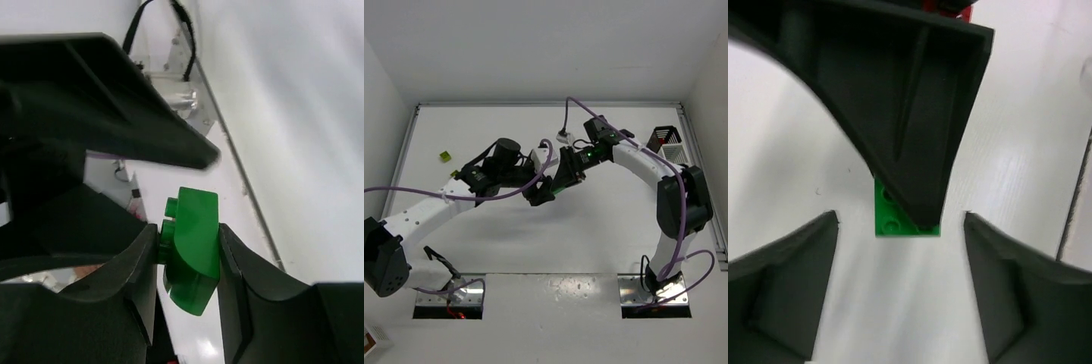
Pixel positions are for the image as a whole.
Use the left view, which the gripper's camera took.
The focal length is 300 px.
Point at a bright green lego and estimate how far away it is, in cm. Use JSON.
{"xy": [192, 250], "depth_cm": 11.7}
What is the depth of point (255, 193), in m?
0.41
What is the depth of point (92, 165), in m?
1.30
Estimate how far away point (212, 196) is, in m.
0.14
